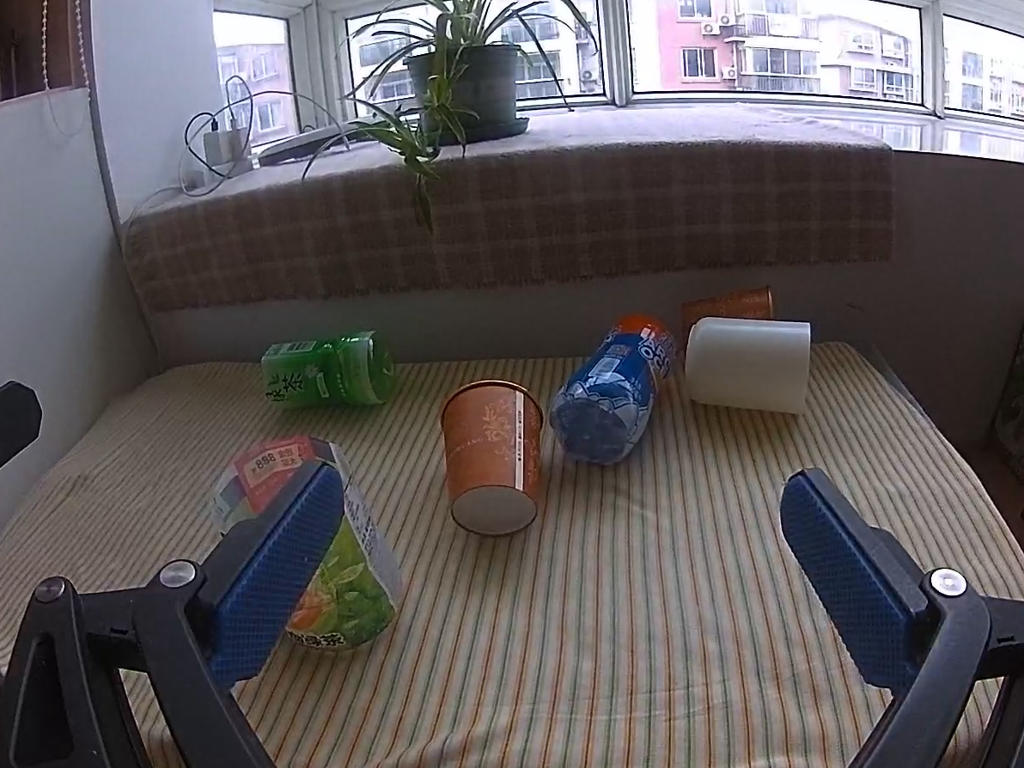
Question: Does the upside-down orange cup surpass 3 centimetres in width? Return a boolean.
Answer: True

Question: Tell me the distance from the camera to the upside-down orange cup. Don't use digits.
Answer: Thirty centimetres.

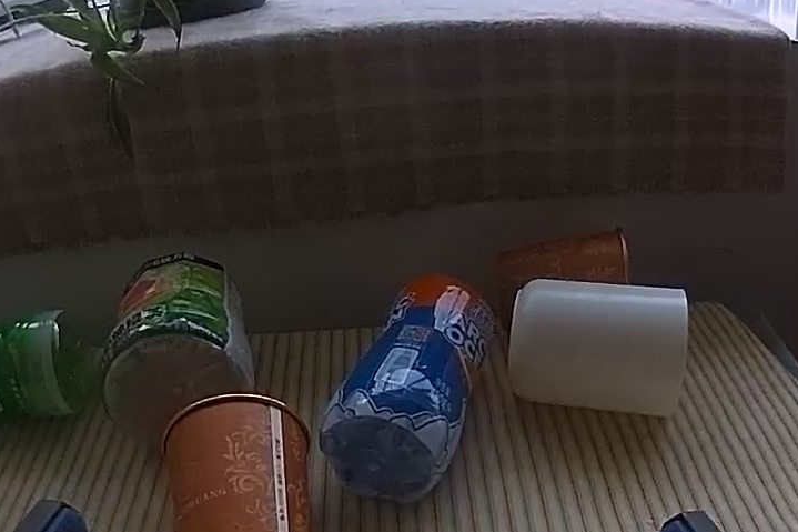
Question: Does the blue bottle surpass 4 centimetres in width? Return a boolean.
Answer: True

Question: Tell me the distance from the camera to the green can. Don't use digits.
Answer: Thirty-four centimetres.

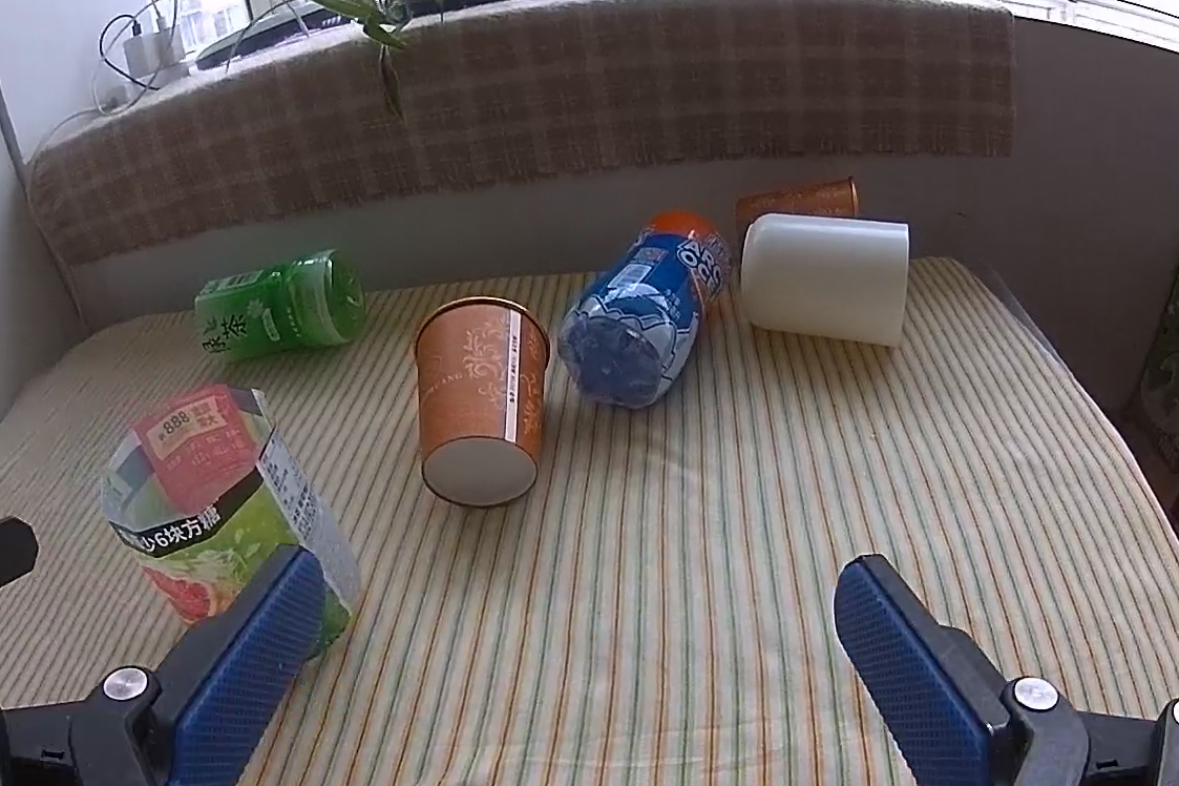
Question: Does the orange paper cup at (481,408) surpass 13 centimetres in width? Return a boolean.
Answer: False

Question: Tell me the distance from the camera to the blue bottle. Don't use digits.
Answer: Thirty-one centimetres.

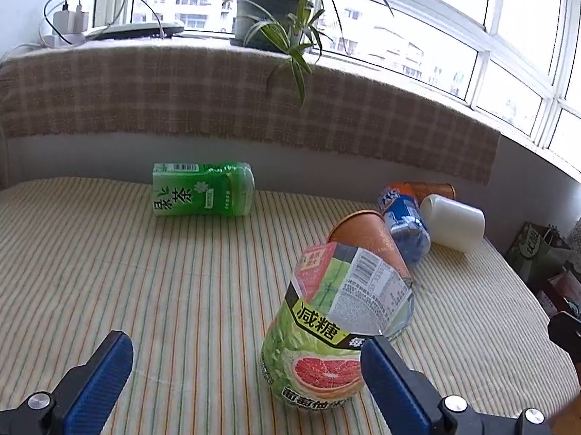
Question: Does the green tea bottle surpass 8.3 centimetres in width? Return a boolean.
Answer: False

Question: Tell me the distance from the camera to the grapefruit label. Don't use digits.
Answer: Sixteen centimetres.

